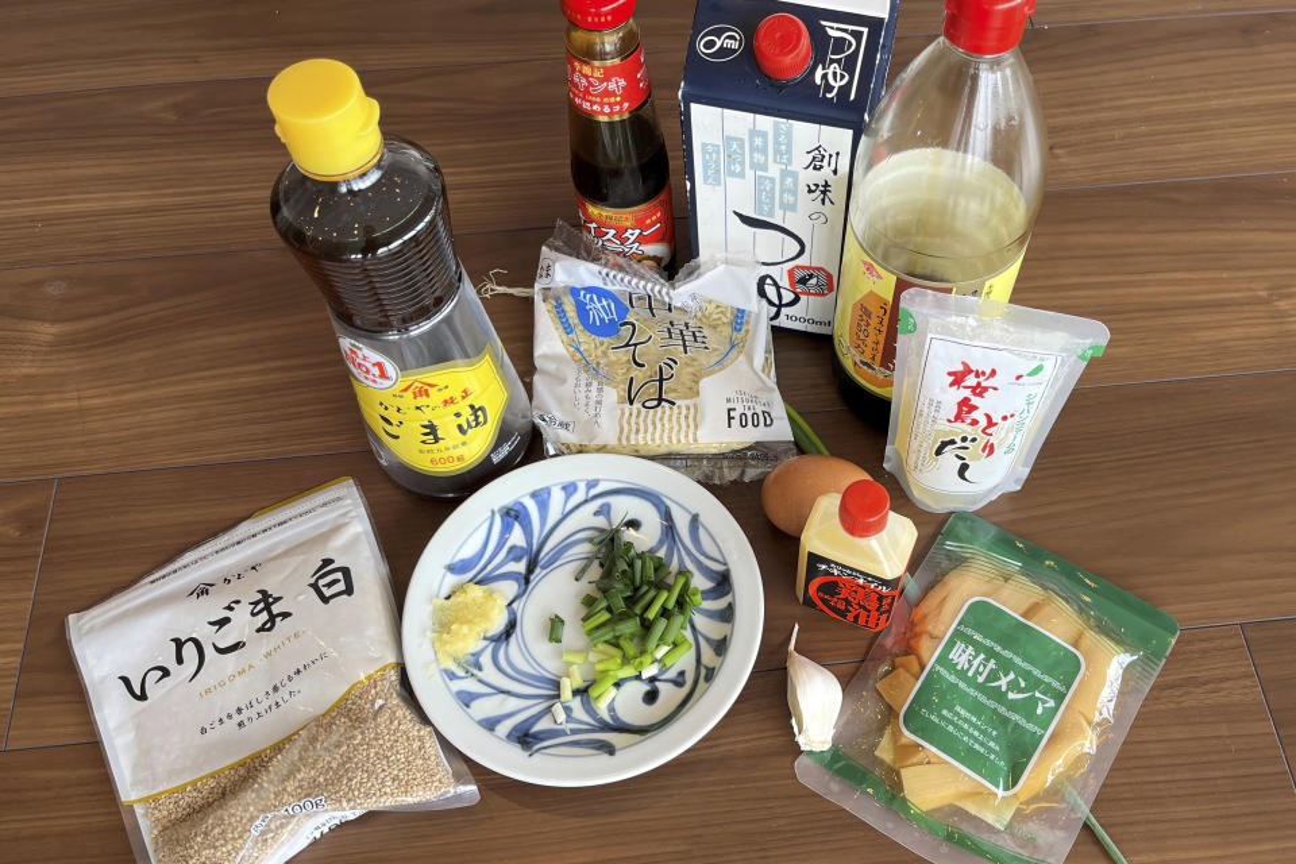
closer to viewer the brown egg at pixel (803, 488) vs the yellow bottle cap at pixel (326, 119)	yellow bottle cap
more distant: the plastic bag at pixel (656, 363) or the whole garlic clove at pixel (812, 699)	plastic bag
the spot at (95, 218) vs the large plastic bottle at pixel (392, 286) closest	large plastic bottle at pixel (392, 286)
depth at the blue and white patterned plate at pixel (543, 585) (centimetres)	81.0
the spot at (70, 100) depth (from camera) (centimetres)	103.6
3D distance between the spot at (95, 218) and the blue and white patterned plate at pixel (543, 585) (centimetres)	38.7
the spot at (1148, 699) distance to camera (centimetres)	77.1
